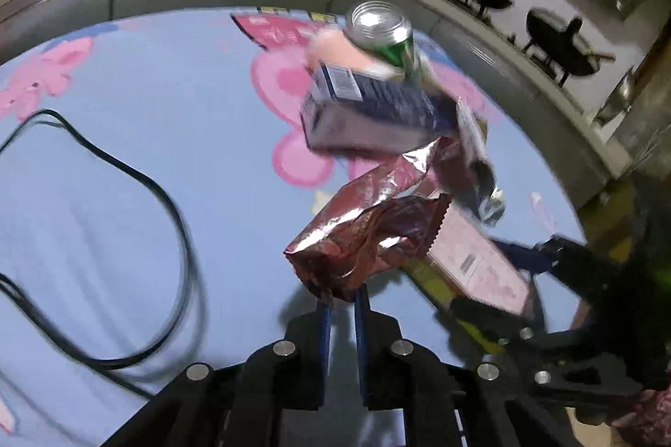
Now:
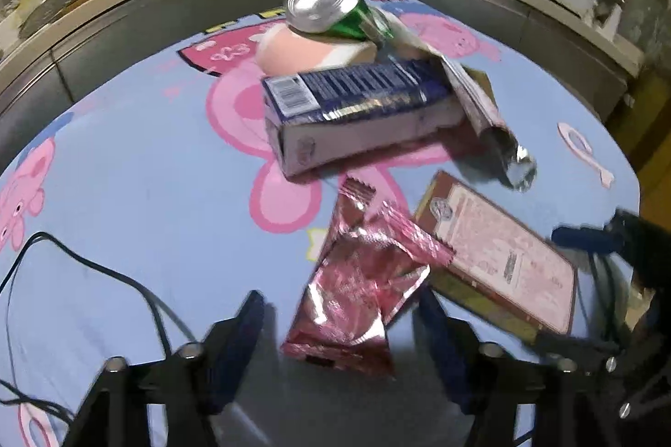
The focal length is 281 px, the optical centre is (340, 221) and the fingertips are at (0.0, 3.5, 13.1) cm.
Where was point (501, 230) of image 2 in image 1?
[467, 235]
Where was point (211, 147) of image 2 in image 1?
[249, 101]
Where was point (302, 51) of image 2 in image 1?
[349, 57]
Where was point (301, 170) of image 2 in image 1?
[324, 143]
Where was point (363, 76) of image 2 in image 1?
[396, 92]
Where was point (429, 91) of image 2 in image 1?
[439, 121]
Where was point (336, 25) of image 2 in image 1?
[383, 47]
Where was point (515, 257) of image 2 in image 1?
[474, 258]
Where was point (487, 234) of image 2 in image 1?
[454, 233]
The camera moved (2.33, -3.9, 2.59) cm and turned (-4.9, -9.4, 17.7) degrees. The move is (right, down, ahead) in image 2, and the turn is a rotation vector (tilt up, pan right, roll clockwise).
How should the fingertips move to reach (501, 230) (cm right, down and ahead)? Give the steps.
In image 1: (467, 235)
Lens distortion: significant, but it mostly cancels in the depth
Corrected for the turn = (467, 235) rotated by (4.9, 9.4, -17.7) degrees = (522, 161)
Shift in y = 161 − 230 = -69 px
Pixels from centre = 161 − 221 = -60 px
Depth = (focal length × move down − pixels from centre × move ahead) ÷ shift = (281 × (-3.9) − (-60) × 2.59) ÷ (-69) = (-1095.9 − (-155.4)) ÷ (-69) = -940.5 ÷ (-69) = 13.6 cm
Right of the camera ≈ 8.8 cm
Down from the camera ≈ 0.5 cm
From the fingertips = (right, down, depth) − fingertips = (8.8, 0.5, 13.6) − (0.0, 3.5, 13.1) = (8.8, -3.0, 0.5) cm
Between the fingers? no
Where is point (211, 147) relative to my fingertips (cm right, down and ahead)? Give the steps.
In image 1: (249, 101)
Lens distortion: significant, but it mostly cancels in the depth
Corrected for the turn = (249, 101) rotated by (4.9, 9.4, -17.7) degrees = (260, 105)
Shift in x = 260 − 211 = 49 px
Pixels from centre = 260 − 340 = -80 px
Depth = (focal length × move right − pixels from centre × move ahead) ÷ shift = (281 × 2.33 − (-80) × 2.59) ÷ 49 = (654.73 − (-207.2)) ÷ 49 = 861.93 ÷ 49 = 17.6 cm
Right of the camera ≈ -9.0 cm
Down from the camera ≈ -5.1 cm
From the fingertips = (right, down, depth) − fingertips = (-9.0, -5.1, 17.6) − (0.0, 3.5, 13.1) = (-9.0, -8.6, 4.5) cm
Between the fingers? no
